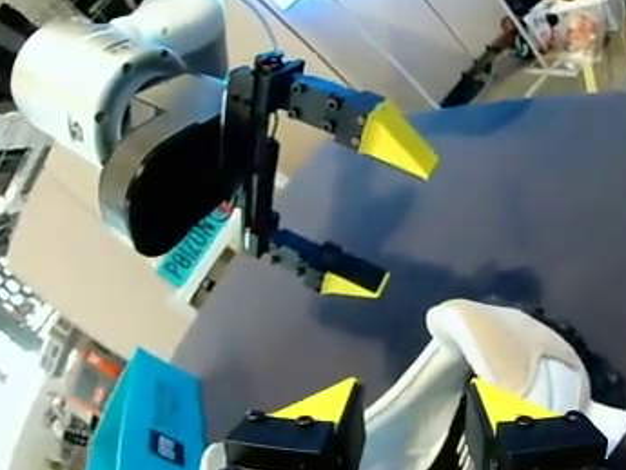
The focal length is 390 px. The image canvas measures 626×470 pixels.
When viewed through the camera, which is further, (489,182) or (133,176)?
(489,182)

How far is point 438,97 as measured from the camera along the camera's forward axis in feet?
7.59

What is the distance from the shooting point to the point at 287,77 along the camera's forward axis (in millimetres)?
180

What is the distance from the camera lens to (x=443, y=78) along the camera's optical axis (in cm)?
227.9

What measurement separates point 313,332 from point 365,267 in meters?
0.24

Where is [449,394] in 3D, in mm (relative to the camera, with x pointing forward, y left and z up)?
(177, -66, -83)

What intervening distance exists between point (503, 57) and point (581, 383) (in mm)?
2720

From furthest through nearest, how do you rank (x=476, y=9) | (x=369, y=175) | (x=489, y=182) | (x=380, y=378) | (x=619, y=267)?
1. (x=476, y=9)
2. (x=369, y=175)
3. (x=489, y=182)
4. (x=380, y=378)
5. (x=619, y=267)

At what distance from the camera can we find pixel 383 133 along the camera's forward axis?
0.16m

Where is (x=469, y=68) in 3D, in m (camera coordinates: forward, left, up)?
(2.288, -1.008, 1.159)

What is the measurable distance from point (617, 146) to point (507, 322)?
0.761ft

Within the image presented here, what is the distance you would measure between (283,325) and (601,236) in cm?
42.3

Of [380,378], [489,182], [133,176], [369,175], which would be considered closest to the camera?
[133,176]

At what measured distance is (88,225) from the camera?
7.063 feet

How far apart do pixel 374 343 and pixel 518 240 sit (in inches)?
6.48

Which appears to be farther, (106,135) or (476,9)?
(476,9)

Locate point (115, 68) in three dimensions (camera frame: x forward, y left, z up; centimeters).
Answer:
(21.2, 13.7, 10.5)

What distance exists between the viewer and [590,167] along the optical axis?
25.4 cm

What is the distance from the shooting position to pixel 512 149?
353 mm

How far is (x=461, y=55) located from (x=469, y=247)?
7.960 ft

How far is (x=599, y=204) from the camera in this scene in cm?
22.8

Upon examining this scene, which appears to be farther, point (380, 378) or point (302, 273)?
point (380, 378)

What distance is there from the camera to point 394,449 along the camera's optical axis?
186mm
